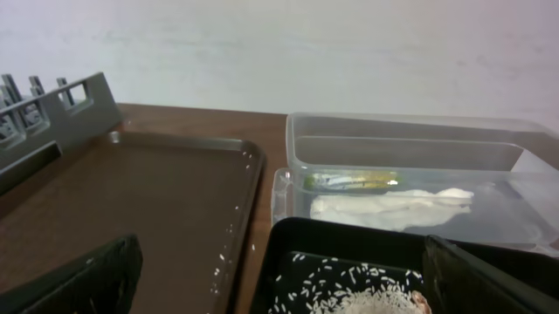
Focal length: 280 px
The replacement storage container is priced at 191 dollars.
Please report the distance between the lens and the point at (207, 78). A rough figure will do.
Answer:
0.59 m
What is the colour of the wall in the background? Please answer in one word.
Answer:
White
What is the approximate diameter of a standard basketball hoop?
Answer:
About 46 centimetres
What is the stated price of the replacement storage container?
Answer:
The stated price is 191 dollars.
distance from the tub near (410, 139) to the point at (207, 78)? A rough figure will do.
Answer:
0.41 m
Tell me the distance between the camera and the point at (69, 208). A rough figure will do.
Answer:
0.34 m
Depth estimate for the tub near (410, 139), please. A rough figure will do.
Answer:
0.38 m
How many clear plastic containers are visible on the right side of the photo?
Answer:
One container
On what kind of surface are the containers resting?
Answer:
The containers are resting on a brown tabletop.
